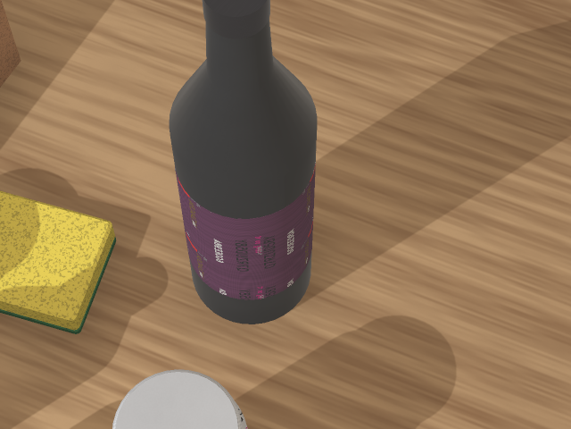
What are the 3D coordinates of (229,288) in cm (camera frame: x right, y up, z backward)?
(-3.3, -4.3, -79.1)

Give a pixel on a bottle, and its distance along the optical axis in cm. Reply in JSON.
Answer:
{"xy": [245, 169], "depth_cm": 66.5}

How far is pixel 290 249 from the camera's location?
0.760 meters

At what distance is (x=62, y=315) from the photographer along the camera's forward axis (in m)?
0.815

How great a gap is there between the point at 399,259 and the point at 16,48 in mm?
295

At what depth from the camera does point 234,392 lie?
0.819m

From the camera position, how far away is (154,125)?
2.958 ft

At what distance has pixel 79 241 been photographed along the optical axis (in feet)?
2.742

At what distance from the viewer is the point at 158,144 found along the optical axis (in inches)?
35.25

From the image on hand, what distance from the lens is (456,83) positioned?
91.6 centimetres

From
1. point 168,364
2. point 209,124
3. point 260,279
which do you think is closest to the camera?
point 209,124

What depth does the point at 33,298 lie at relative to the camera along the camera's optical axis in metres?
0.819

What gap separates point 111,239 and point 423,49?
254 millimetres

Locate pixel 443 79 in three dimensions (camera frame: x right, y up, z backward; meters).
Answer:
(0.108, 0.091, -0.917)

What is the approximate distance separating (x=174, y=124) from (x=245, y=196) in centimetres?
5.1

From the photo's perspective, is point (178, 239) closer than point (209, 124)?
No

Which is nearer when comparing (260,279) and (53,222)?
(260,279)

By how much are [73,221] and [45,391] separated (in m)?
0.107
